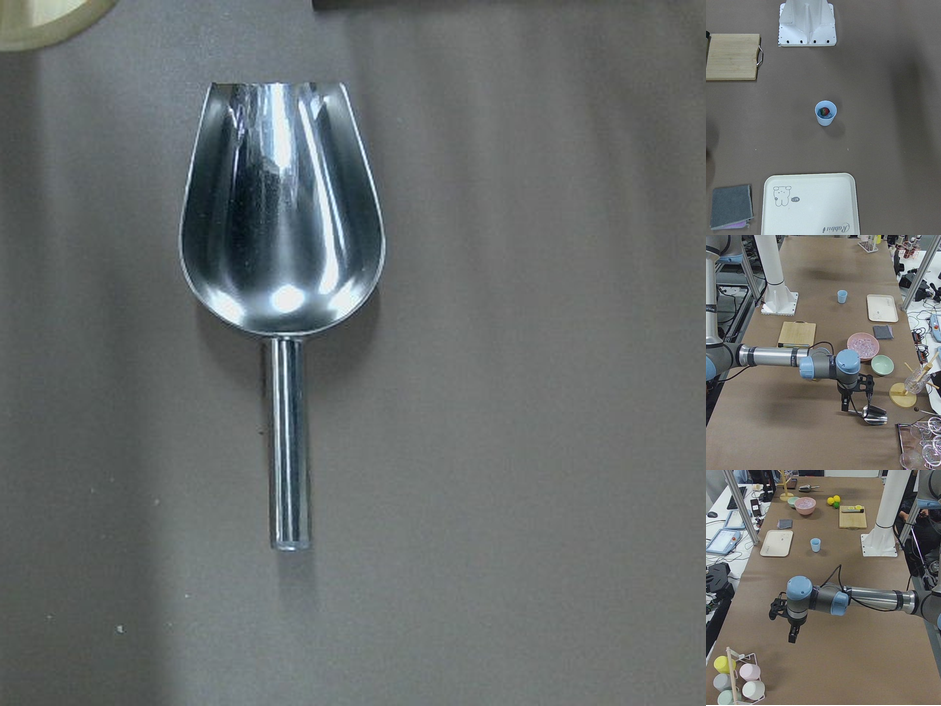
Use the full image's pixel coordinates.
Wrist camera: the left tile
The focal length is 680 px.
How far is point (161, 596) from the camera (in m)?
0.346
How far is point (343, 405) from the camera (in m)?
0.353
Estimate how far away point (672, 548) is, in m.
0.348
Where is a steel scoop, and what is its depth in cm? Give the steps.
Position in the image: (284, 250)
Opposite edges: (282, 83), (282, 548)
Apparent size = 548 - 83 = 465 px
True size ≈ 23.1 cm
Depth = focal length * true size / apparent size = 680 * 23.1 / 465 = 33.8 cm
